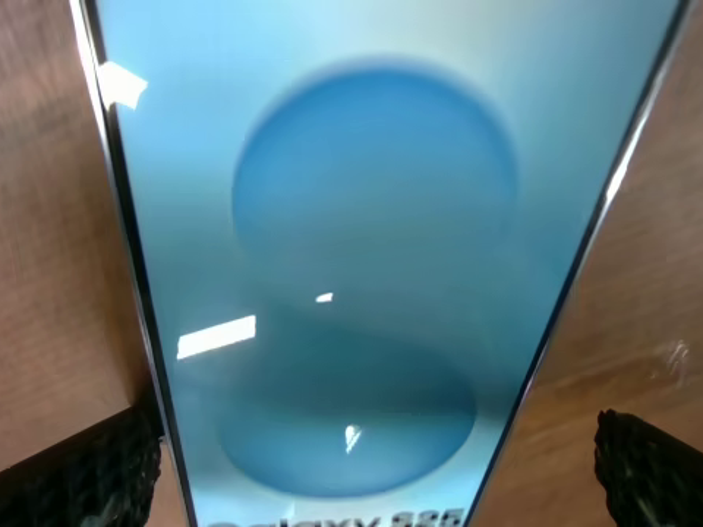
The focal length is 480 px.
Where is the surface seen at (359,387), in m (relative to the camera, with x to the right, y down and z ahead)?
(0.002, 0.023, 0.087)

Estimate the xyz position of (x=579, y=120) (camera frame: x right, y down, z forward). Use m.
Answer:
(0.031, -0.019, 0.061)

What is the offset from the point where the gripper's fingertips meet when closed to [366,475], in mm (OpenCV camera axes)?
(-3, 12, 8)

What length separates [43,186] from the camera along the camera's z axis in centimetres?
7.0

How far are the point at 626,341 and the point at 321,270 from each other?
73mm

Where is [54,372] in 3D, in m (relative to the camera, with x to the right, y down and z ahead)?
(-0.054, 0.020, 0.091)

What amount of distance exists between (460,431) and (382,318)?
0.038 meters

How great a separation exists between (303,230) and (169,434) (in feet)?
0.180

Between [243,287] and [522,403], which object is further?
[522,403]

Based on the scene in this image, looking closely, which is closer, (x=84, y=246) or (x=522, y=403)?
(x=84, y=246)

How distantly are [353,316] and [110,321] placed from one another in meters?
0.043

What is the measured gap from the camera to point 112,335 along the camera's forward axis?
0.285 feet

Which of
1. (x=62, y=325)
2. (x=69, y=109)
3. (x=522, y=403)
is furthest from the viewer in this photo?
(x=522, y=403)

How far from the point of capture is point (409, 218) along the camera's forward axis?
67 mm

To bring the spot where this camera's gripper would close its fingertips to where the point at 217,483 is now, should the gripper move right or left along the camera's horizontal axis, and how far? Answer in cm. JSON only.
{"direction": "left", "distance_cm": 3.4}

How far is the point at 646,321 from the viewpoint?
9.7 centimetres

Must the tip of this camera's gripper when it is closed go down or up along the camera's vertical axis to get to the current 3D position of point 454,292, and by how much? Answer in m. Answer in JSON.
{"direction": "up", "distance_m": 0.029}

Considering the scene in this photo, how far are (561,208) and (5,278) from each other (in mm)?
87

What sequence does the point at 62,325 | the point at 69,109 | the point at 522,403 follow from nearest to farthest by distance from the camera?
the point at 69,109 → the point at 62,325 → the point at 522,403

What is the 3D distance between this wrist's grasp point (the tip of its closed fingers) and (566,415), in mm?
50

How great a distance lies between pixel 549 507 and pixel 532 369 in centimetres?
7.0

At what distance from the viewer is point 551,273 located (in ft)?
0.253

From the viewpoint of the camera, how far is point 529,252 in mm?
73

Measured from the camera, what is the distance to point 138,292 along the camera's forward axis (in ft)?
0.268

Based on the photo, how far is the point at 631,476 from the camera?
0.084 m

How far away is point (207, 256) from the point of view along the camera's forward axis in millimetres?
69

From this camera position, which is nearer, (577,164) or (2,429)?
(577,164)
